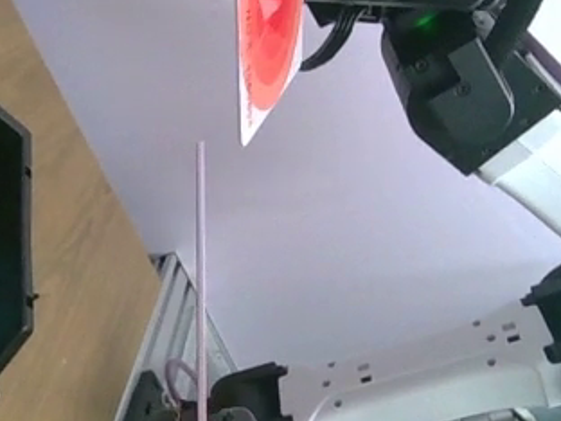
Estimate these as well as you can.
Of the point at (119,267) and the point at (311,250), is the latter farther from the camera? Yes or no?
yes
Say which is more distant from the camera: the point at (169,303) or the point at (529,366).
the point at (169,303)
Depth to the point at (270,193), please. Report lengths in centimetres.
80.2 cm
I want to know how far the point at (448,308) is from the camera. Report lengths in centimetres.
86.9 cm
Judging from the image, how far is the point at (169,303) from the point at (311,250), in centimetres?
17.7 cm
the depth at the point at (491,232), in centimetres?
81.6 cm
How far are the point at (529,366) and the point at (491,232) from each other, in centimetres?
34.8 cm
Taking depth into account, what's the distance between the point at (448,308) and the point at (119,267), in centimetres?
40.2 cm
